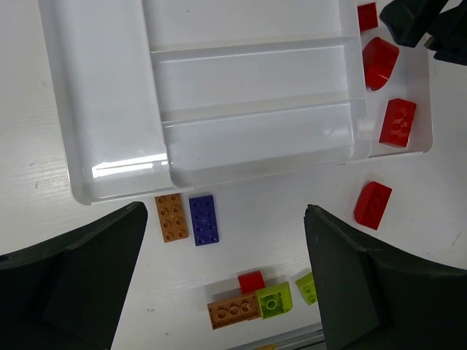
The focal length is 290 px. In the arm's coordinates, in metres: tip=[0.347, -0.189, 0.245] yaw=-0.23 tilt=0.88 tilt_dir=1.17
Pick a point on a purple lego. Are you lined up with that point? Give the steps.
Purple lego: at (201, 205)
Where the gripper would land if lowered vertically: (196, 188)
Gap right in the picture ≈ 0.009 m
Gap up in the picture ≈ -0.026 m
Picture right, in the arm's axes = (cos(yaw), sin(yaw)) = (cos(-0.23), sin(-0.23)) = (0.974, -0.228)
Picture up, in the arm's axes = (-sin(yaw), cos(yaw)) = (0.228, 0.974)
Move = gap right · picture right + gap up · picture up = 0.009 · (0.974, -0.228) + (-0.026) · (0.228, 0.974) = (0.003, -0.027) m
Goal = tip + move = (0.347, -0.189) + (0.003, -0.027) = (0.350, -0.216) m
Length of the move = √(0.003² + (-0.027)²) = 0.027 m
Lined up (within 0.02 m)? 0.027 ≥ 0.02, so no
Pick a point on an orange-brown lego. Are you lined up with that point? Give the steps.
Orange-brown lego: at (172, 220)
Where the gripper would land if lowered vertically: (196, 188)
Gap right in the picture ≈ -0.029 m
Gap up in the picture ≈ -0.044 m
Picture right, in the arm's axes = (cos(yaw), sin(yaw)) = (cos(-0.23), sin(-0.23)) = (0.974, -0.228)
Picture up, in the arm's axes = (-sin(yaw), cos(yaw)) = (0.228, 0.974)
Move = gap right · picture right + gap up · picture up = -0.029 · (0.974, -0.228) + (-0.044) · (0.228, 0.974) = (-0.038, -0.036) m
Goal = tip + move = (0.347, -0.189) + (-0.038, -0.036) = (0.309, -0.225) m
Length of the move = √((-0.038)² + (-0.036)²) = 0.052 m
Lined up (within 0.02 m)? 0.052 ≥ 0.02, so no
